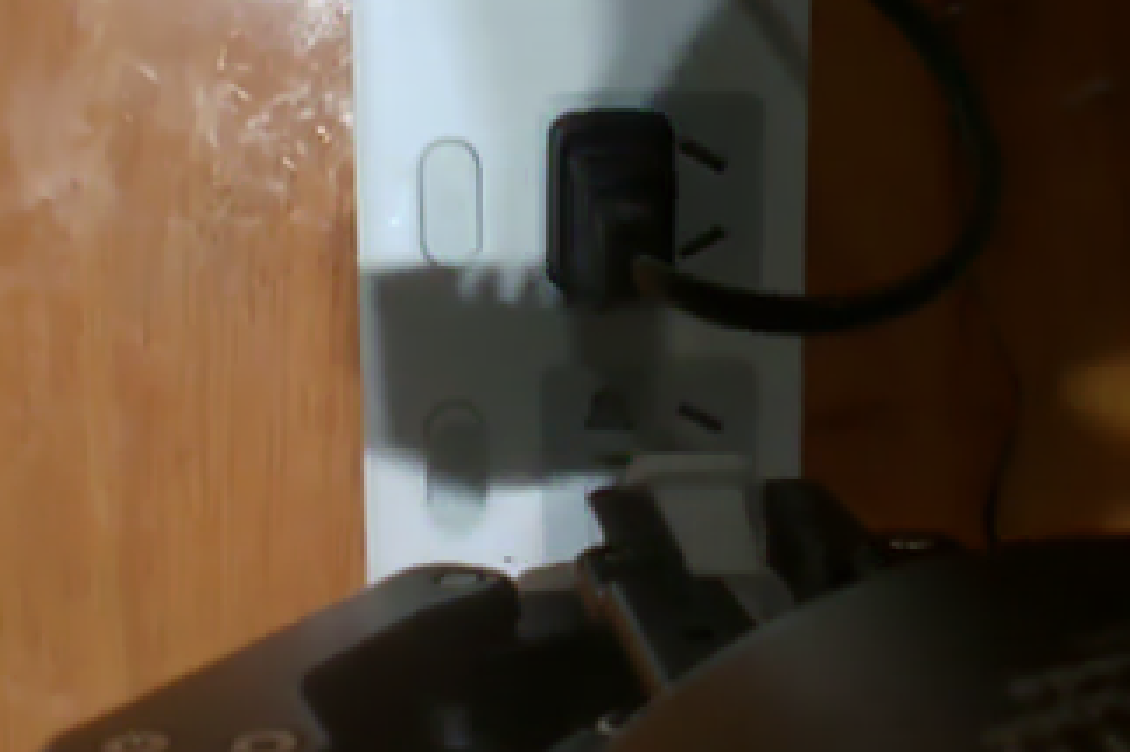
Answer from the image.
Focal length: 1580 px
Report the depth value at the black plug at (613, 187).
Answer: 0.227 metres
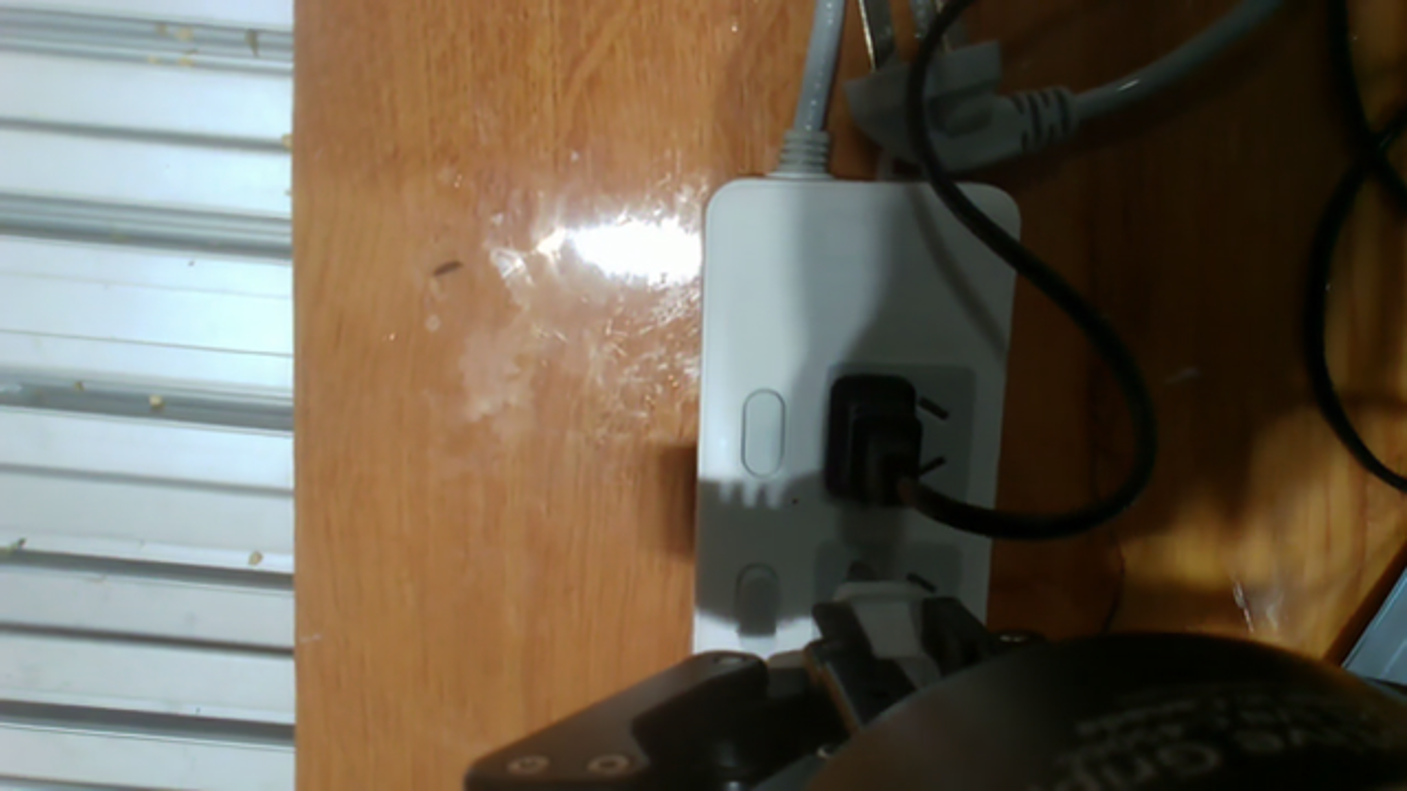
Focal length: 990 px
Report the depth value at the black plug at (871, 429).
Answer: 0.214 metres
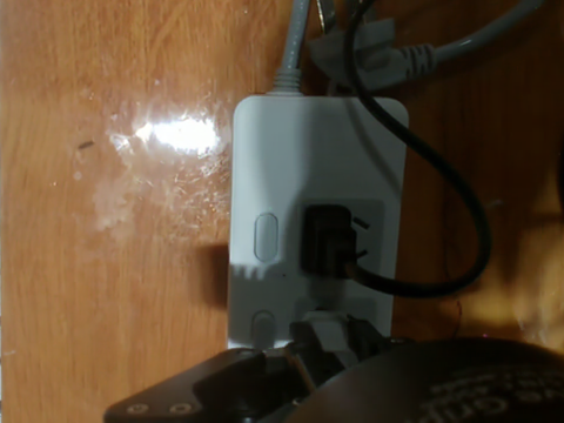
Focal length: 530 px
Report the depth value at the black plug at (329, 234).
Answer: 0.204 metres
